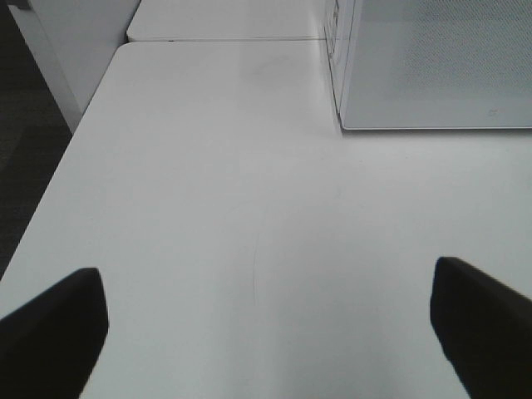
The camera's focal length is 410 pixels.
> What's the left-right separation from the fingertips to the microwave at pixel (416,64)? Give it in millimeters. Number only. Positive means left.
-172
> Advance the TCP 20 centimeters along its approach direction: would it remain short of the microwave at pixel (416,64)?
Yes
